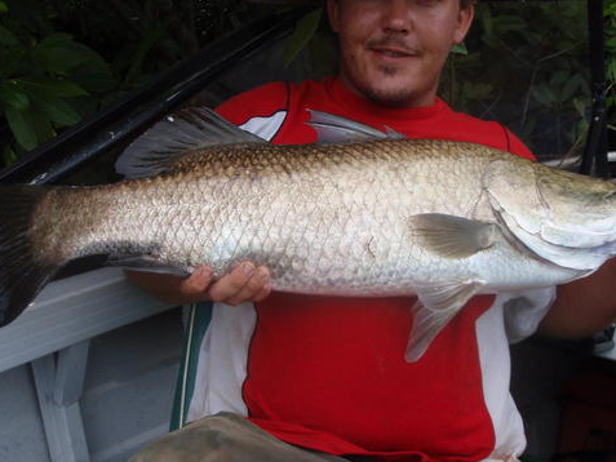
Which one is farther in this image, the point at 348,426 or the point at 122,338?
the point at 122,338

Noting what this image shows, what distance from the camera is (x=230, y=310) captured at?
2.17 metres

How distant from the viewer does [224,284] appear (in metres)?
1.80

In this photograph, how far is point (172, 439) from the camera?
1.82m

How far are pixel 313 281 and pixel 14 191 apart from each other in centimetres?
76

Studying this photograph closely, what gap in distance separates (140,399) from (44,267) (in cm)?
107

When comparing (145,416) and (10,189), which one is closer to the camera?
(10,189)

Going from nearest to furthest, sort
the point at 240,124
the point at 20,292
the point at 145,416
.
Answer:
the point at 20,292
the point at 240,124
the point at 145,416

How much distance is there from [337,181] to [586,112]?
123 cm

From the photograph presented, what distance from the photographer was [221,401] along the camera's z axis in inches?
82.8

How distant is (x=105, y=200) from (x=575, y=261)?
1.22m

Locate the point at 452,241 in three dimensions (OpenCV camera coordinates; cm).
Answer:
(36, 3, 180)

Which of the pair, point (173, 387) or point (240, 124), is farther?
point (173, 387)

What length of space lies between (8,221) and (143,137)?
41 cm

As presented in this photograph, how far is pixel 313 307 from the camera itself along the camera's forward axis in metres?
1.97

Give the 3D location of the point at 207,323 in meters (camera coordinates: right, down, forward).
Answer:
(-0.32, 0.29, 2.24)

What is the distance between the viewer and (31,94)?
221 cm

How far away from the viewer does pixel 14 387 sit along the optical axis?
224 centimetres

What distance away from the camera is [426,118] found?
2.29 meters

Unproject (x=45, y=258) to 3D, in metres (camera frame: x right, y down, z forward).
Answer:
(-0.65, 0.07, 1.77)

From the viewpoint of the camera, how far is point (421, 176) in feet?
6.07

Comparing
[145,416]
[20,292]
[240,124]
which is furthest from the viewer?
[145,416]

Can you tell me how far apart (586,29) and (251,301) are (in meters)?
1.53
